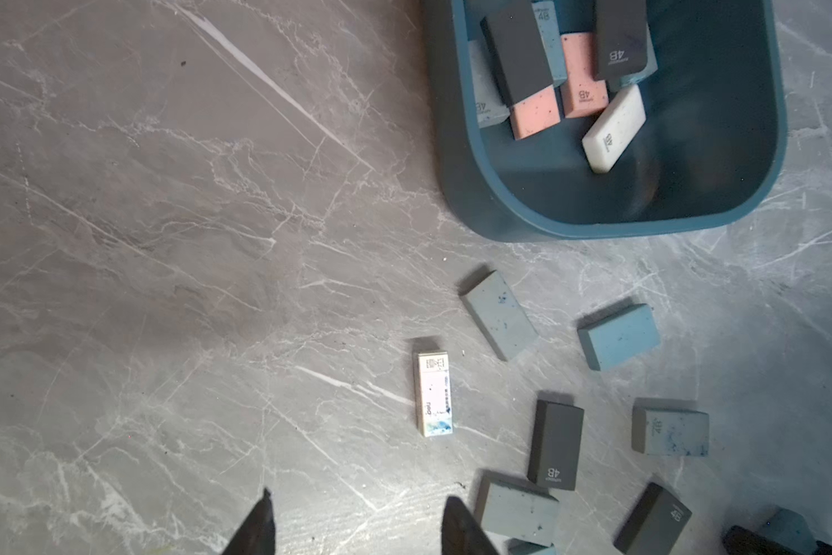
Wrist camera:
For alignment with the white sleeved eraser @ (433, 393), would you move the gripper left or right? right
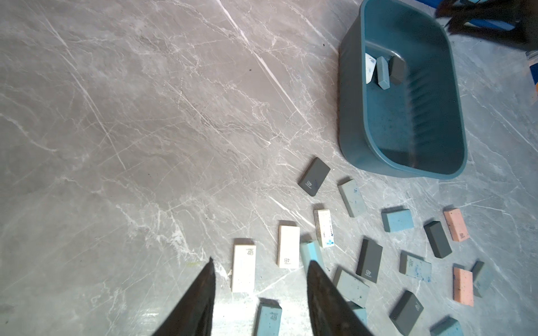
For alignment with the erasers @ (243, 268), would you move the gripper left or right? left
